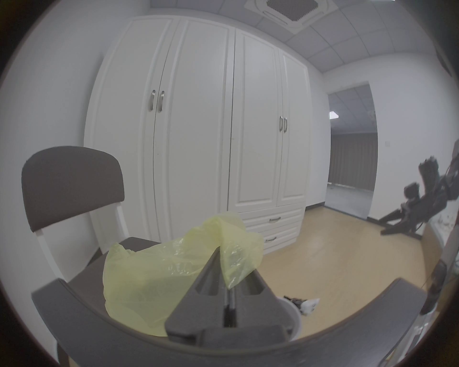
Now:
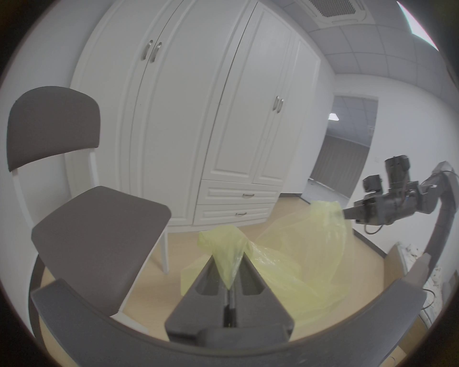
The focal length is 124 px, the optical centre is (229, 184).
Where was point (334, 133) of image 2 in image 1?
[338, 130]
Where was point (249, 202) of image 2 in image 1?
[277, 226]
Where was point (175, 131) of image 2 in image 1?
[195, 174]
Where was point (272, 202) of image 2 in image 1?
[299, 220]
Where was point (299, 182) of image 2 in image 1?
[319, 191]
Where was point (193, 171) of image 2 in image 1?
[218, 208]
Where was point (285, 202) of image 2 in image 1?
[310, 215]
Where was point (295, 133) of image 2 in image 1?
[305, 146]
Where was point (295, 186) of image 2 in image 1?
[317, 196]
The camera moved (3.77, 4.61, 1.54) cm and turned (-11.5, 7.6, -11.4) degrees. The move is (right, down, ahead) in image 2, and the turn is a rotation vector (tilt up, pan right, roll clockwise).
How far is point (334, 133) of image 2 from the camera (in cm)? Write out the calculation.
Match in image 1: (338, 130)
Lens distortion: too large to triangulate
Depth by eye: about 480.2 cm
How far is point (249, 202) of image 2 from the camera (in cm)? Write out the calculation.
Match in image 1: (277, 226)
Lens distortion: small
Corrected for the turn = (277, 226) rotated by (11.5, -7.6, 11.4) degrees = (251, 205)
Parallax in y = 205 - 202 = 3 px, too small to triangulate
Depth by eye: about 101.8 cm
